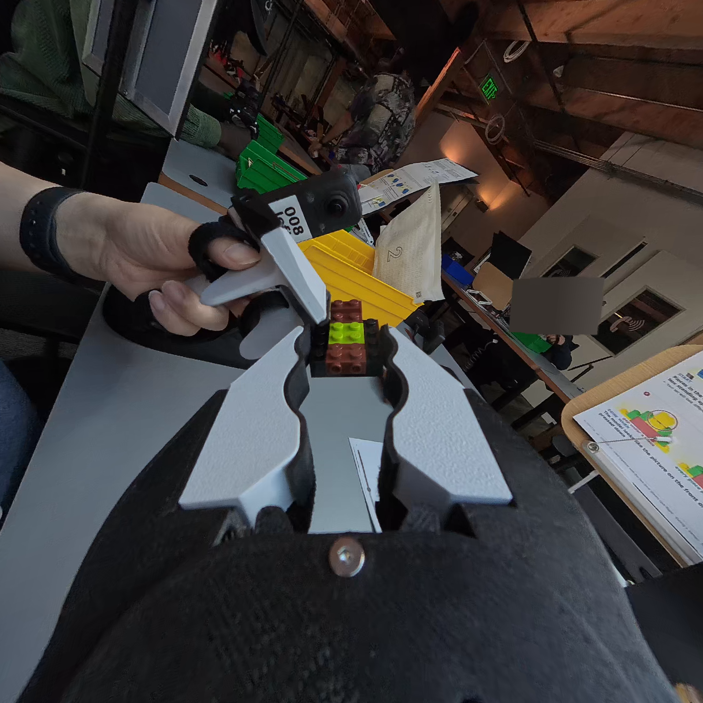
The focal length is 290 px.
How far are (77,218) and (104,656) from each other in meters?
0.260

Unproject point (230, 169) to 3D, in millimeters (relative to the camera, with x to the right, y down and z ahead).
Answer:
(-335, -504, 818)

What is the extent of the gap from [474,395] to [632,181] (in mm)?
5907

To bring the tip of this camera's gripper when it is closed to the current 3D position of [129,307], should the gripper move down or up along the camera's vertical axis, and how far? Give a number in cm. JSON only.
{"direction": "up", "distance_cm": 2.8}

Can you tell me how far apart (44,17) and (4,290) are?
84.9 centimetres

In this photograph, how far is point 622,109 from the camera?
3.722 meters

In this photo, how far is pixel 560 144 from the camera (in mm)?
4838

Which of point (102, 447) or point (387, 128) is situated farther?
point (387, 128)

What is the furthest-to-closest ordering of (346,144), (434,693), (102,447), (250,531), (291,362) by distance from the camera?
(346,144) → (102,447) → (291,362) → (250,531) → (434,693)

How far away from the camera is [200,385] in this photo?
0.280 metres

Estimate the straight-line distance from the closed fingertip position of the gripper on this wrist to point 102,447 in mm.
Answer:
189

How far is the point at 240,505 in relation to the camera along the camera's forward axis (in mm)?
62

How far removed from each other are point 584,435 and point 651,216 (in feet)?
16.840

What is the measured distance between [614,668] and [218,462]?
76mm

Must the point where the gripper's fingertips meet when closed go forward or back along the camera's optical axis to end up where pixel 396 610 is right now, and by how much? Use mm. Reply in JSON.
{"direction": "back", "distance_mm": 109}

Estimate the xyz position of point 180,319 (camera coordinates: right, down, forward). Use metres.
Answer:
(-0.114, -0.021, 0.197)

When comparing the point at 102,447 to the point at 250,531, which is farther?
the point at 102,447

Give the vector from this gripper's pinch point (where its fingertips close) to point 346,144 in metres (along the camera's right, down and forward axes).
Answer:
(-0.030, -1.307, 1.731)

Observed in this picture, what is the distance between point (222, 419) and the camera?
3.24 inches

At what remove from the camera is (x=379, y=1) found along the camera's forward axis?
12.118ft

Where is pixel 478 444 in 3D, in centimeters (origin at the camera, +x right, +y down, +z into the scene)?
(3.2, 2.4, 7.5)

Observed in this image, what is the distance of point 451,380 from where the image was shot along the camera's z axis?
0.315 feet

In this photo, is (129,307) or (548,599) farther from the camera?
(129,307)

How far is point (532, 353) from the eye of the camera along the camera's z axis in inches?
75.47

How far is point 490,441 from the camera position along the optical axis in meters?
0.076

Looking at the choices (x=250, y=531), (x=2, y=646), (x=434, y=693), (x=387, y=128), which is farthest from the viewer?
(x=387, y=128)

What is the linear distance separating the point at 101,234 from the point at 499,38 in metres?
5.934
